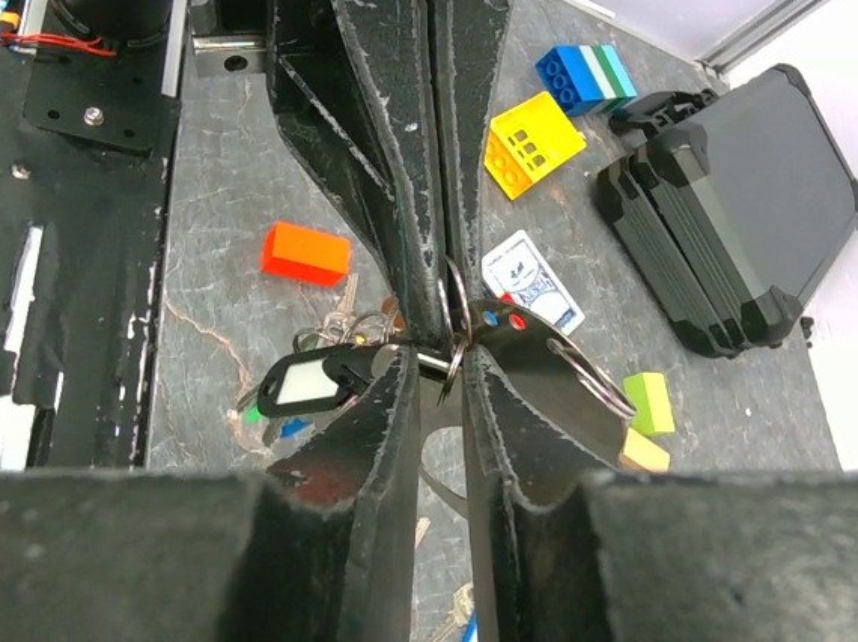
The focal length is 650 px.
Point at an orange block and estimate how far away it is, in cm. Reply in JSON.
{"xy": [307, 254], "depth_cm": 41.3}
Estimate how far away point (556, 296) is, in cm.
52.8
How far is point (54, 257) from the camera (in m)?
0.351
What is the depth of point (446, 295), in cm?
14.8
